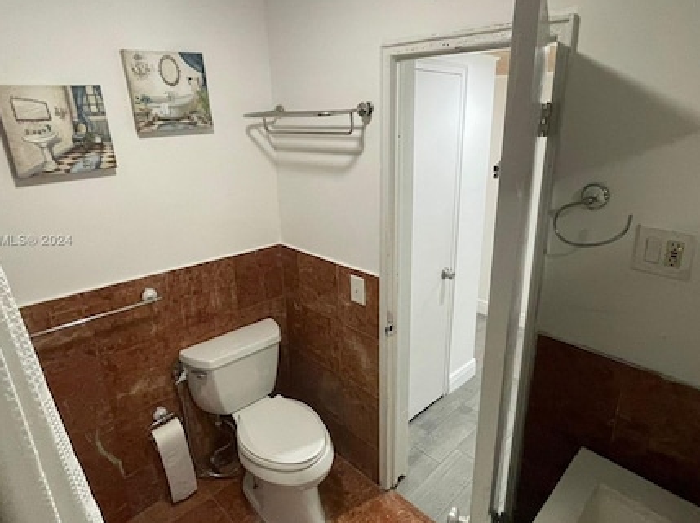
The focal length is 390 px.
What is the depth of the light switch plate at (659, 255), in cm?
95.8
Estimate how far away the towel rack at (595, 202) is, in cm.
101.8
